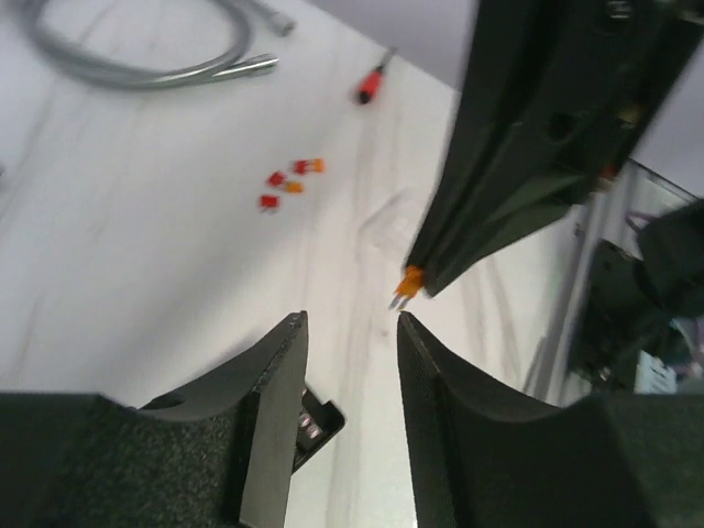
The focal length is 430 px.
<question>Please tell me the depth of the point at <271, 414> as seen from the camera. Measure in inches.</question>
<answer>The distance between the camera and the point at <271, 414> comes out to 3.7 in.</answer>
<question>What's the z-distance of the point at <332, 461> from the camera in inches?</question>
<answer>The estimated depth of the point at <332, 461> from the camera is 12.7 in.</answer>
<question>Any idea how far the red-handled screwdriver at <369, 86> is from the coiled grey hose at <165, 77> in inches?</question>
<answer>The segment joining the red-handled screwdriver at <369, 86> and the coiled grey hose at <165, 77> has a length of 9.5 in.</answer>
<question>Please tell me the depth of the red-handled screwdriver at <369, 86> as seen from the camera. Measure in inches.</question>
<answer>The red-handled screwdriver at <369, 86> appears at a camera distance of 21.5 in.</answer>
<question>which is nearer, the point at <573, 351> or the point at <57, 377></question>
<answer>Depth-wise, of the point at <573, 351> and the point at <57, 377>, the nearer is the point at <57, 377>.</answer>
<question>Checking: how far is the coiled grey hose at <165, 77> from my camera right now in inches?</question>
<answer>In this image, the depth of the coiled grey hose at <165, 77> is roughly 17.9 in.</answer>
<question>I want to know how far the point at <211, 376> is from the point at <314, 108>. Measure in inches.</question>
<answer>The point at <211, 376> and the point at <314, 108> are 19.1 in apart.</answer>
